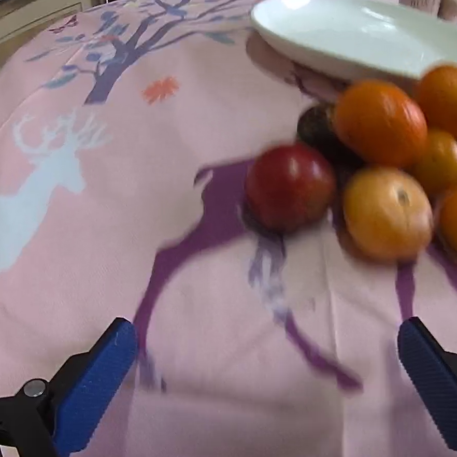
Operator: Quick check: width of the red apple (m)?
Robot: Something like 0.04 m.
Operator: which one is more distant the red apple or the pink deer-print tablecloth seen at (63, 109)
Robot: The pink deer-print tablecloth is further away.
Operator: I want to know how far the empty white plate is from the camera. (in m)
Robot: Looks like 0.30 m.
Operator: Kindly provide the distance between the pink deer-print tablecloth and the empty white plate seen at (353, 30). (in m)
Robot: Roughly 0.31 m.
